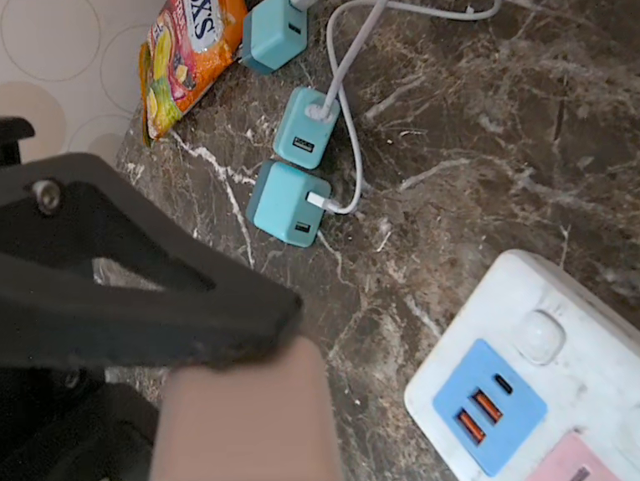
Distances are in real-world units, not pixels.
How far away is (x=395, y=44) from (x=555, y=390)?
20.2 cm

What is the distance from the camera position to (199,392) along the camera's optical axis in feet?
0.28

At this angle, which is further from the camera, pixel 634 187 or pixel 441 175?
pixel 441 175

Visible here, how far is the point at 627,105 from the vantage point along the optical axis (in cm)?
23.2

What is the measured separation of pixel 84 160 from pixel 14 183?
0.062 ft

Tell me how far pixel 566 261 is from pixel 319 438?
18.7cm

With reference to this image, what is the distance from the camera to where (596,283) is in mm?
229

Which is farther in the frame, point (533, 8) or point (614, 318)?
point (533, 8)

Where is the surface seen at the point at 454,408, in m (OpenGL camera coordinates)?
(0.050, -0.060, -0.228)

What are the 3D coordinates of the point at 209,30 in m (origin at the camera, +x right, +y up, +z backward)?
(-0.092, 0.161, -0.443)

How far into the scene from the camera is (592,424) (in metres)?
0.19

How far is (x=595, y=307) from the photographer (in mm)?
203

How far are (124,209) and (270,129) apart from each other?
0.963 feet

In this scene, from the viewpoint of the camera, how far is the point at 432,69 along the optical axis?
0.30 metres

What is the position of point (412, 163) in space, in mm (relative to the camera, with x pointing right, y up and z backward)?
(46, 39, -304)

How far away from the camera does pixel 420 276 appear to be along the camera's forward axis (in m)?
0.29

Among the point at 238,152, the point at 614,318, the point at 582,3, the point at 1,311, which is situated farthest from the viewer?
the point at 238,152

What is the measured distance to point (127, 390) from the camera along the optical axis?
0.16 metres

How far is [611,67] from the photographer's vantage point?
238 mm

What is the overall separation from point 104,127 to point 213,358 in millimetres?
644

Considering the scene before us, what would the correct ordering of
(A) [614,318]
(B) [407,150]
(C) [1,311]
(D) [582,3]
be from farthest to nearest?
(B) [407,150]
(D) [582,3]
(A) [614,318]
(C) [1,311]
